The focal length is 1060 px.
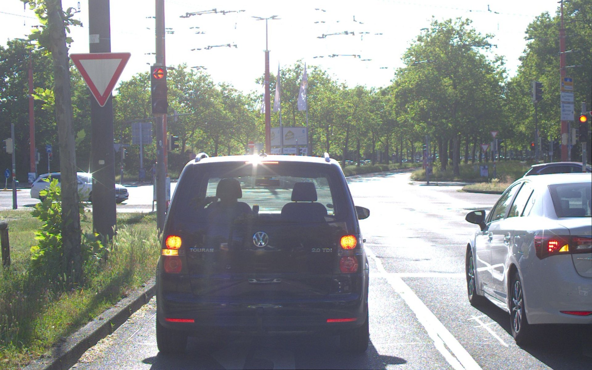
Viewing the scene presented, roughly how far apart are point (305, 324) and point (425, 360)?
40.6 inches

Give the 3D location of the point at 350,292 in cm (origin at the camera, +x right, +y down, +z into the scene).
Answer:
(42, 83, 797)

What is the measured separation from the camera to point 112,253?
13.1 metres

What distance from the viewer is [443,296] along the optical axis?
501 inches

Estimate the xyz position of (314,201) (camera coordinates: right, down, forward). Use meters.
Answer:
(0.16, 0.15, 8.08)

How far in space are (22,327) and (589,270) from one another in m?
4.37

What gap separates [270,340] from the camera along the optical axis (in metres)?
8.30

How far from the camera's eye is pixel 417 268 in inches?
633

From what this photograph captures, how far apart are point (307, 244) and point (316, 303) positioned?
1.50ft

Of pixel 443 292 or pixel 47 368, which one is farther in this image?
pixel 443 292

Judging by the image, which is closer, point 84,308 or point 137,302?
point 84,308

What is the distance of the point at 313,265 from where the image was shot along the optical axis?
7.95 metres

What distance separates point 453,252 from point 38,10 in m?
9.79

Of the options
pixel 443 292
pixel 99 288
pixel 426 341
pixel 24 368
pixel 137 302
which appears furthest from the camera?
pixel 443 292

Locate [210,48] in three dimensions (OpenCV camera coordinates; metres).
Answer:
(-2.63, -4.15, 33.31)

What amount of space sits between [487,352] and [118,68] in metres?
7.57

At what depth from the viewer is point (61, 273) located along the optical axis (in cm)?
1161

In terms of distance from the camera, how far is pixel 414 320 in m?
10.6

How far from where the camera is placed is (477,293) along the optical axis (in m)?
12.1

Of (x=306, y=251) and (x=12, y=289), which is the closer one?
(x=306, y=251)

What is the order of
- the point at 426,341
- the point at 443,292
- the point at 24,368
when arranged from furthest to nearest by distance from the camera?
the point at 443,292, the point at 426,341, the point at 24,368

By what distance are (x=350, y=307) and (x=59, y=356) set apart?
2.21 m

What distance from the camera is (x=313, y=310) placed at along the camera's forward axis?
7.94 m
